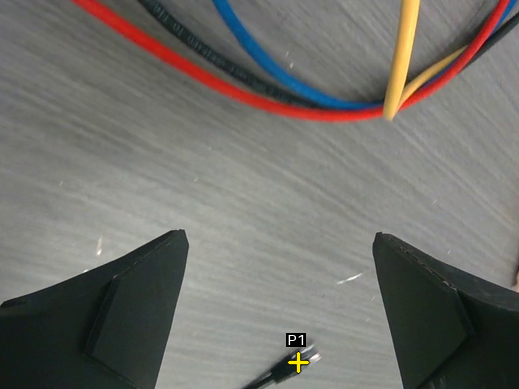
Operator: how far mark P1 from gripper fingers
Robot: 19.6 centimeters
